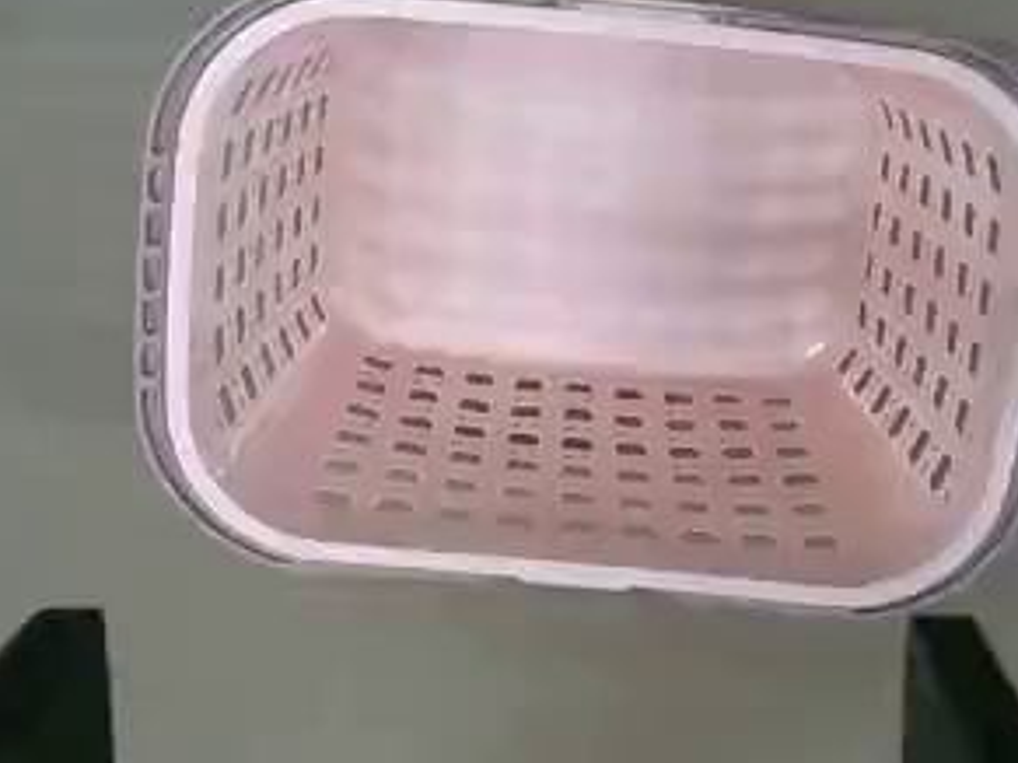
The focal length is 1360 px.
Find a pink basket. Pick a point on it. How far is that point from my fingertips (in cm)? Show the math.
Where the fingertips would meet: at (514, 635), depth ≈ 15.6 cm
Pink basket: at (547, 288), depth ≈ 61.2 cm
Forward = object depth − fingertip depth = 61.2 − 15.6 = 45.6 cm
Right of the fingertips ≈ -0.9 cm
Down from the fingertips ≈ -0.8 cm
Distance = √(forward² + right² + down²) = √(45.6² + (-0.9)² + (-0.8)²) = 45.6 cm
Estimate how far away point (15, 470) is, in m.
0.633
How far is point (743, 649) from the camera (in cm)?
65.8
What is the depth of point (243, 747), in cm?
66.6
